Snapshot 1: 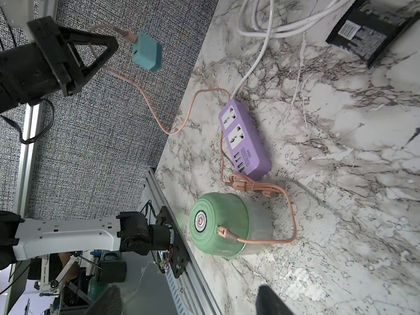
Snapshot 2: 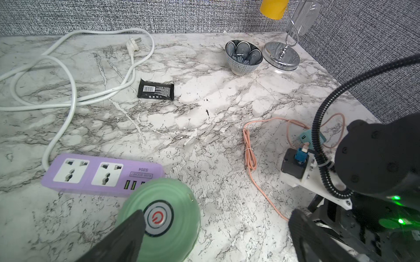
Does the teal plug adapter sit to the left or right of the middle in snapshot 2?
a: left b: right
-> b
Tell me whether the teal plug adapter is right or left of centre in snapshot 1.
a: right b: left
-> b
